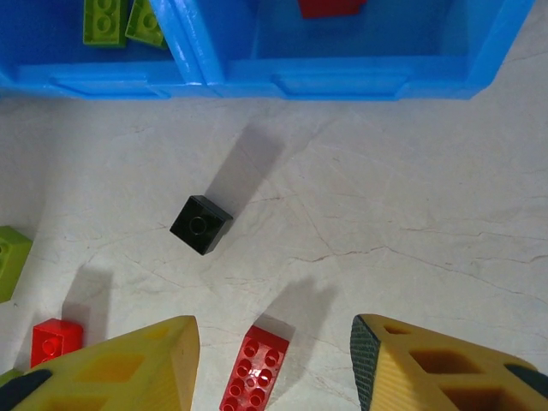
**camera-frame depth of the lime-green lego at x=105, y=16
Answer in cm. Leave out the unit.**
25.5

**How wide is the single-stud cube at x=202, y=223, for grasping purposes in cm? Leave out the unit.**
3.3

